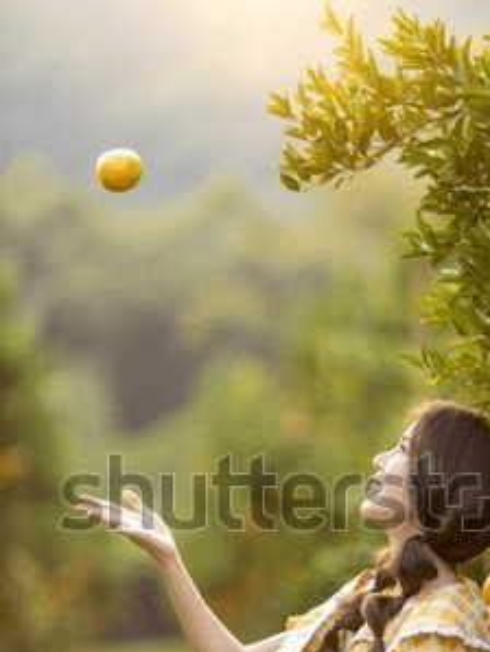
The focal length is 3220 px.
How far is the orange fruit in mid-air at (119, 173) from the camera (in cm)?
570.4
